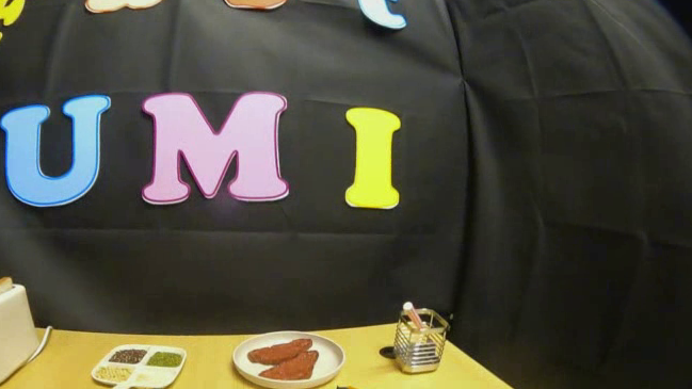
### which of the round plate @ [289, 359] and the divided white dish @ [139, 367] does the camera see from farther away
The round plate.

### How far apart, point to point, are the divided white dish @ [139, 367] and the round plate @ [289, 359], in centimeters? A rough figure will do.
~27cm.

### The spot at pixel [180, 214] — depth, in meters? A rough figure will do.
~0.71m.

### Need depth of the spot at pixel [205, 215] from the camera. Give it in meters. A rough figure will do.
~0.73m.

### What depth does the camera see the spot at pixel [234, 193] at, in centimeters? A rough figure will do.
~76cm.

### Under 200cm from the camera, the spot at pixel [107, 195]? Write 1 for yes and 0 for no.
1

